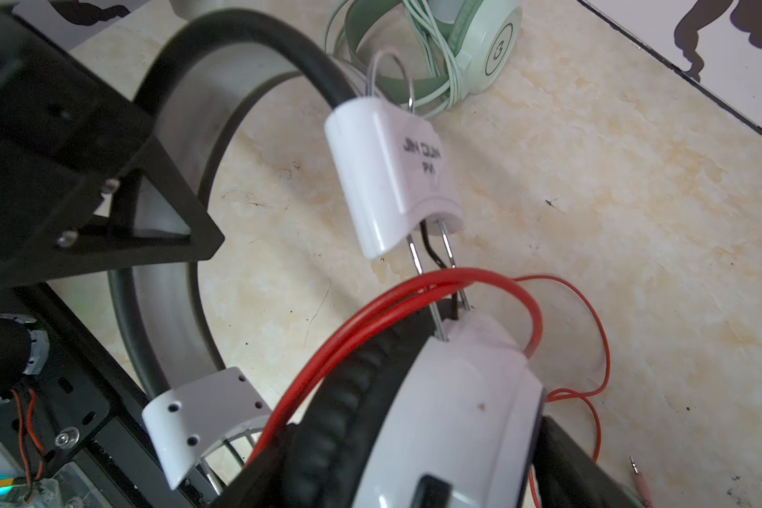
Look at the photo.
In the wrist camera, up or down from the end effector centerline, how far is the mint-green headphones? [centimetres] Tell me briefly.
Moving 14.2 centimeters up aligns it.
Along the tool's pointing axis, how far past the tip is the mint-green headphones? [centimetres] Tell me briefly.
About 31.6 centimeters.
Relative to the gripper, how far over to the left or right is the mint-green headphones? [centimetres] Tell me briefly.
6.0 centimeters to the right or so.
